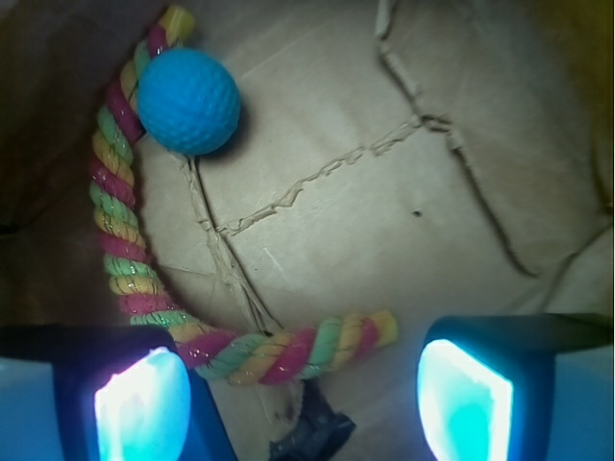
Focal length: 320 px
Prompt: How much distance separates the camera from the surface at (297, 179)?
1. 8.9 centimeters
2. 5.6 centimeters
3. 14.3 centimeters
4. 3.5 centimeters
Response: 3

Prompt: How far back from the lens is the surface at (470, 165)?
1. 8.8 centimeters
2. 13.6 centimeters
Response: 2

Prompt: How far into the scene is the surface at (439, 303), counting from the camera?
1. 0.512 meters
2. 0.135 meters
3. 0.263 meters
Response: 2

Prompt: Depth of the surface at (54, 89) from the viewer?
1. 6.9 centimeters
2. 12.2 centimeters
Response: 2

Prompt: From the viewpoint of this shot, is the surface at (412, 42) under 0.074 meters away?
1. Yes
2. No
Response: 2

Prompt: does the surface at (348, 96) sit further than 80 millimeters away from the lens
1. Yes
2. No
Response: 1

